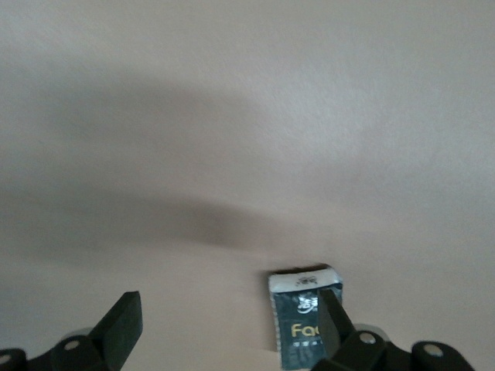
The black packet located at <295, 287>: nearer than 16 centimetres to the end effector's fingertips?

Yes

